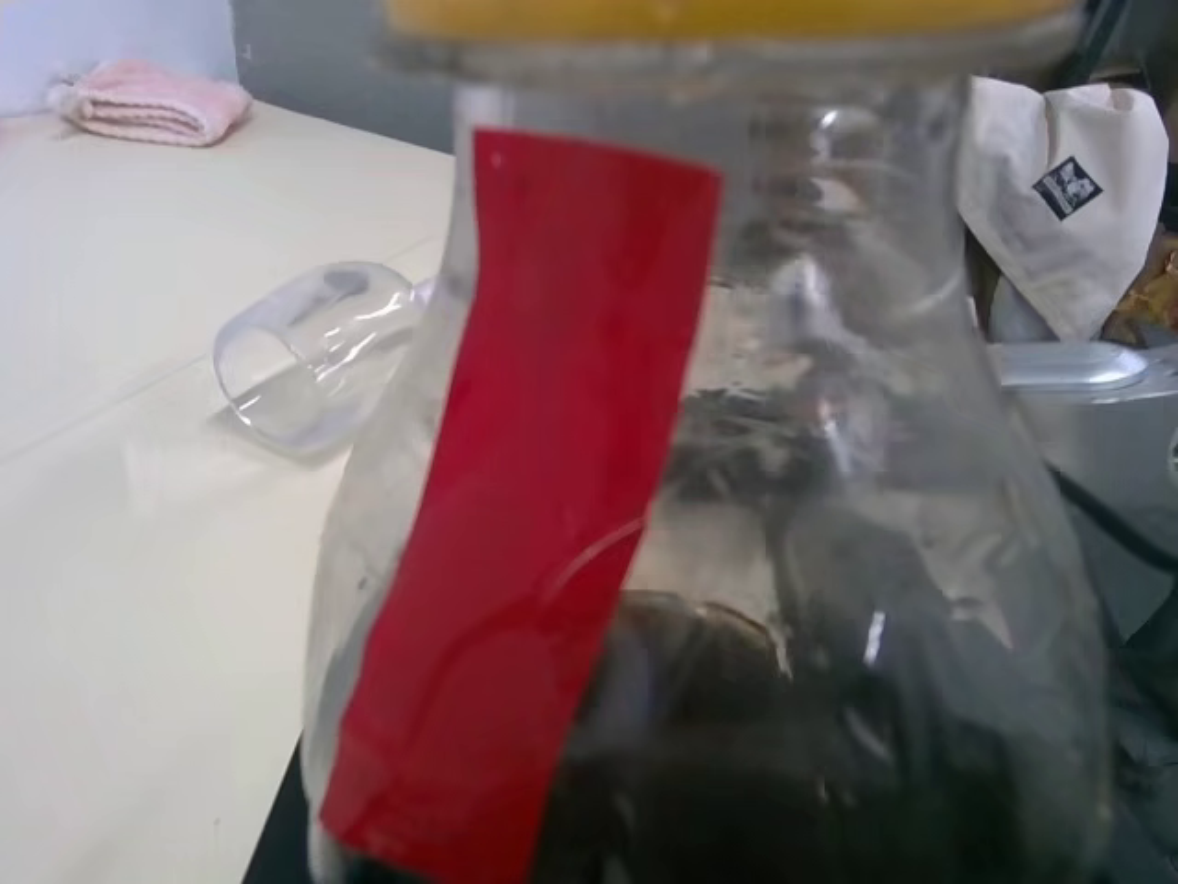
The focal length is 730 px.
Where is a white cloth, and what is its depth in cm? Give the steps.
Location: (1064, 201)
Opposite edges: (1047, 321), (1071, 90)
Apparent size = sqrt((1071 - 1047)**2 + (321 - 90)**2) = 232 px
Actual size ~ 27.1 cm
Distance from the camera = focal length * actual size / apparent size = 730 * 27.1 / 232 = 85.3 cm
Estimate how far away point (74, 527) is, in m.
0.255
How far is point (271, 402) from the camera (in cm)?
32.6
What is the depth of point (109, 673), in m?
0.213
